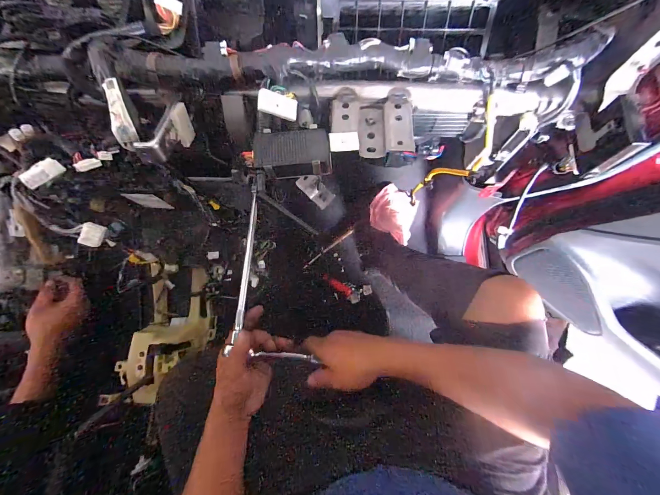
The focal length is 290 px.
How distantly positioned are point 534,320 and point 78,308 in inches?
30.65

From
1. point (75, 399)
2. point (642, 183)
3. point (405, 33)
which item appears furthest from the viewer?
point (75, 399)

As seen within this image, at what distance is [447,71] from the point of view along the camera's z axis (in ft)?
1.203

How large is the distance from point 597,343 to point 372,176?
2.721 feet

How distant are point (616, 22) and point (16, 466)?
99.9cm

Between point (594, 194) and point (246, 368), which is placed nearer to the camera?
point (246, 368)

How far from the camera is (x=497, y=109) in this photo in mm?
371

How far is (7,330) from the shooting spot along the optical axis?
608 mm

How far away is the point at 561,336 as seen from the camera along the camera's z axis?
92.9 centimetres

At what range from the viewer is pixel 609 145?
0.344 m

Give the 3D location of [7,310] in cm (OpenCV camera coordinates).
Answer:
(-67.4, 13.1, 60.8)

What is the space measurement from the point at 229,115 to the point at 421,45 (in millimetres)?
259

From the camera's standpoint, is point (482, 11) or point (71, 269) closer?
point (482, 11)

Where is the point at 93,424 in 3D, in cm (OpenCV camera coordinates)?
(-40.2, 30.0, 49.4)

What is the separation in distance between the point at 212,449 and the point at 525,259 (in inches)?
31.11

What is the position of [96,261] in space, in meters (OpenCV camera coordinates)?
(-0.451, 0.028, 0.563)

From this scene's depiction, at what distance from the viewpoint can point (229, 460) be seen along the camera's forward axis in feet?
1.244

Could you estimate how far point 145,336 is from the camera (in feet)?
1.774

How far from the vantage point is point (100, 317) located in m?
0.570

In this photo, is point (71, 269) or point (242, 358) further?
point (71, 269)

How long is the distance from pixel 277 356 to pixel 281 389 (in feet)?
0.164

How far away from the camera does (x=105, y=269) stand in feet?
1.881

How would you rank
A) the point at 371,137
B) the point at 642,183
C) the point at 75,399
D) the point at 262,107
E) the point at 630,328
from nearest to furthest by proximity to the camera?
the point at 262,107 < the point at 371,137 < the point at 642,183 < the point at 75,399 < the point at 630,328
